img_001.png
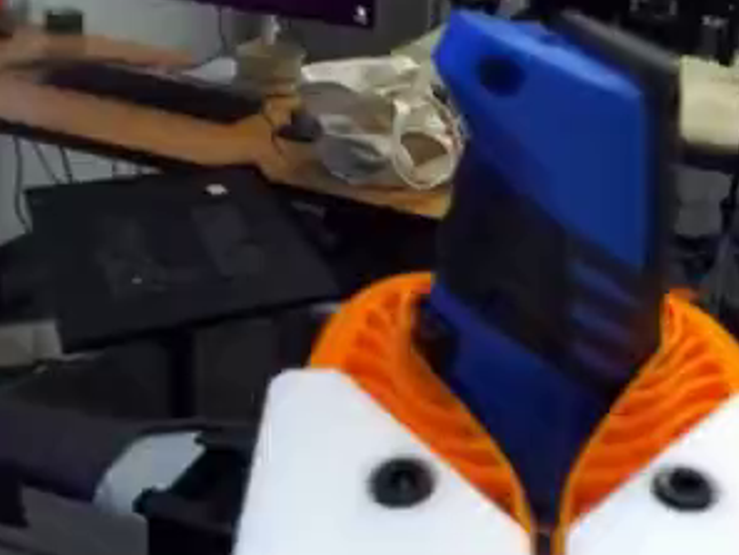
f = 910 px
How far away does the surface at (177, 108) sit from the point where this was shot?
1872 mm
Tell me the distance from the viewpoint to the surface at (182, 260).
1032 mm
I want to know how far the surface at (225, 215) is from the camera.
1139 mm
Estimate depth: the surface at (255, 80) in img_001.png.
1974 mm
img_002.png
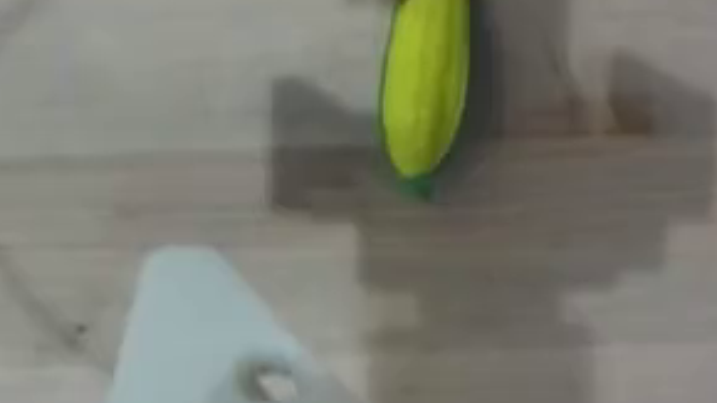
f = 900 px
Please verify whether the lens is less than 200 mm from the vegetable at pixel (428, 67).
no
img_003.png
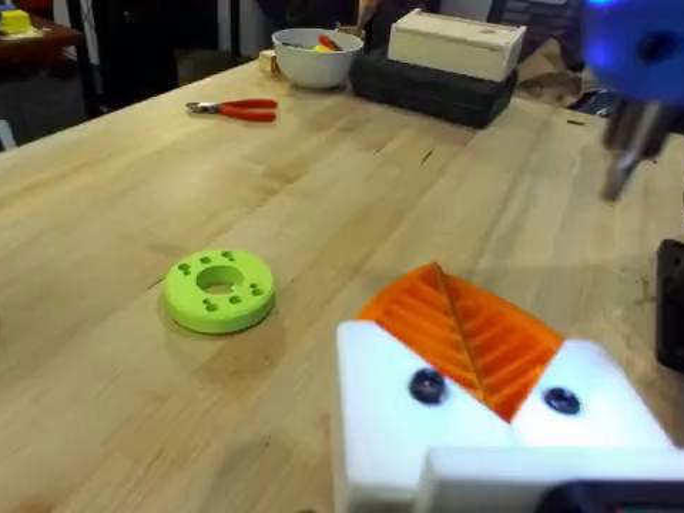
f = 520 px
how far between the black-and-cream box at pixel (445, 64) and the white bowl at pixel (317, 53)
198 mm
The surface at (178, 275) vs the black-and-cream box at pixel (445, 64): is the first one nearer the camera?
yes
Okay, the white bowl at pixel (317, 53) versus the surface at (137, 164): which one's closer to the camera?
the surface at (137, 164)
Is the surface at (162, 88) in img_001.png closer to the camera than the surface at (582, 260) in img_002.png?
no
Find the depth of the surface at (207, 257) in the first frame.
1040 mm
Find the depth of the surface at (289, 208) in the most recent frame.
556 mm
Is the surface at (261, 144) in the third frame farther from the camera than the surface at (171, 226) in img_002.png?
yes
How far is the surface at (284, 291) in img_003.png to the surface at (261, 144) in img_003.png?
304 mm
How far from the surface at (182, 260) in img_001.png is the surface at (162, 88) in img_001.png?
993 mm
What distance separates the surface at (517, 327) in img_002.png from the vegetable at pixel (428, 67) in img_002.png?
122 mm
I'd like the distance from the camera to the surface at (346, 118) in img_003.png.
789 mm
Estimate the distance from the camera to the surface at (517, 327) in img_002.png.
392 mm
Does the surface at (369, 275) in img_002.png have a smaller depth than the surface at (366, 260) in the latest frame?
yes
